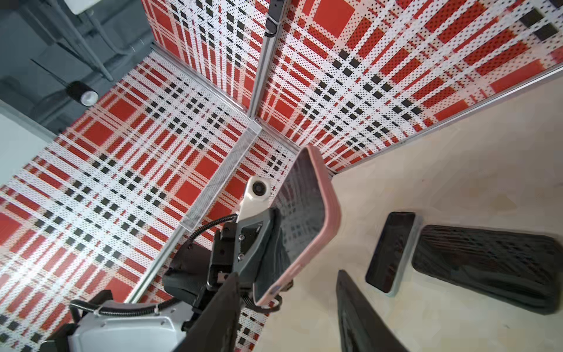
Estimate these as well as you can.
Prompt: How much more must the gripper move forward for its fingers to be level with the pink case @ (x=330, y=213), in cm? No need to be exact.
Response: About 3 cm

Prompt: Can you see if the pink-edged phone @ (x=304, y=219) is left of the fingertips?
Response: Nope

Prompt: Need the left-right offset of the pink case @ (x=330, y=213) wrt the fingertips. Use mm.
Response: 28 mm right

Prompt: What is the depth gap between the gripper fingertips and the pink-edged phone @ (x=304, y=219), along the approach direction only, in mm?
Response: About 46 mm

